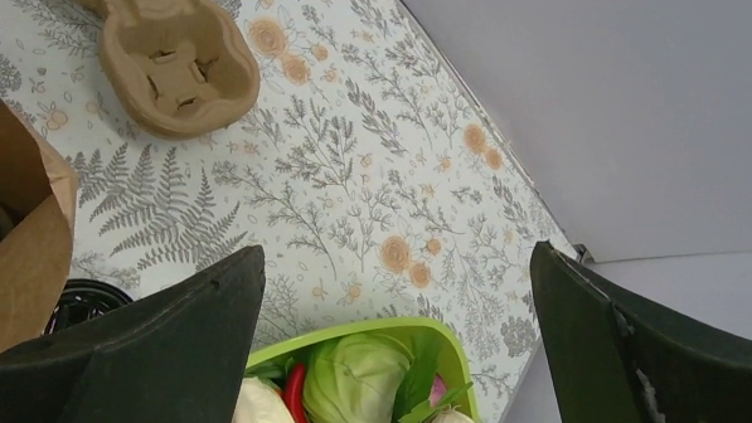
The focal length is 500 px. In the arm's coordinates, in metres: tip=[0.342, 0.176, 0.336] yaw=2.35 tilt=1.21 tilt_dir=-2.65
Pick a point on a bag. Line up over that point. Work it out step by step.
Bag: pixel (25, 149)
Going straight down, the gripper lands at: (167, 292)
Gap right in the picture ~ -0.094 m
Gap up in the picture ~ 0.024 m
Picture right, in the arm's axes = (cos(yaw), sin(yaw)) = (cos(2.35), sin(2.35)) = (-0.703, 0.711)
Picture up, in the arm's axes = (-sin(yaw), cos(yaw)) = (-0.711, -0.703)
Move = gap right * picture right + gap up * picture up = -0.094 * (-0.703, 0.711) + 0.024 * (-0.711, -0.703) = (0.049, -0.084) m
Target = tip + move = (0.342, 0.176) + (0.049, -0.084) = (0.391, 0.092) m
Distance to move = sqrt(0.049**2 + (-0.084)**2) = 0.097 m
Lined up before moving (within 0.02 m)? 0.097 >= 0.02, so no
